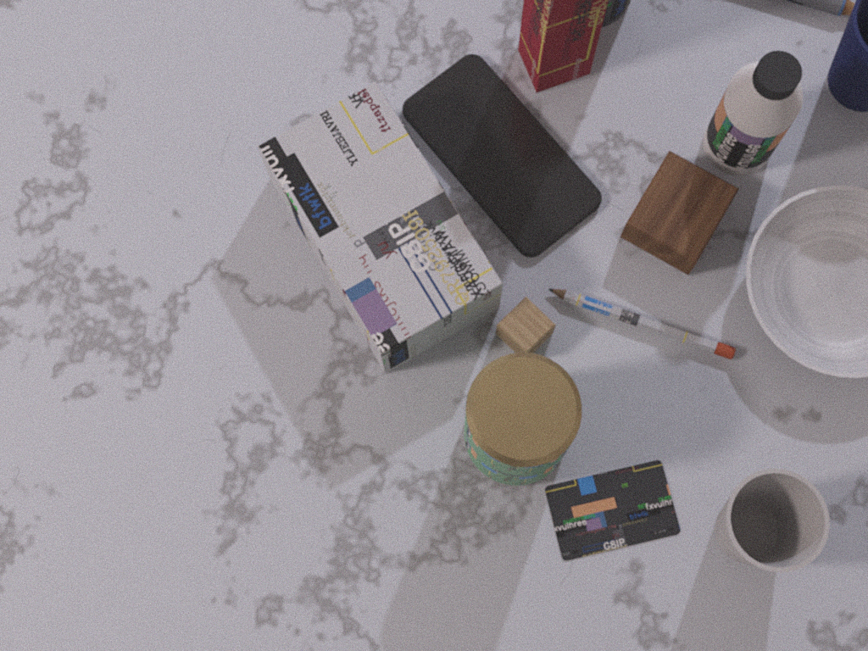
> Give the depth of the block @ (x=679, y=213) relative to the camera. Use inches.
36.0 inches.
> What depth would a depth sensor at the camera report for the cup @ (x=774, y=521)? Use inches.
35.0 inches.
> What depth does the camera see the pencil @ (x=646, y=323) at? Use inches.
36.2 inches.
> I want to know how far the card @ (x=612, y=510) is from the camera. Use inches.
35.3 inches.
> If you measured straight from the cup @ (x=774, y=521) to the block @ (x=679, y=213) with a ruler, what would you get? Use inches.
9.0 inches.
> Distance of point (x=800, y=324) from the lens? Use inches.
36.3 inches.
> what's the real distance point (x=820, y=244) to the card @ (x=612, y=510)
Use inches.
9.9 inches.
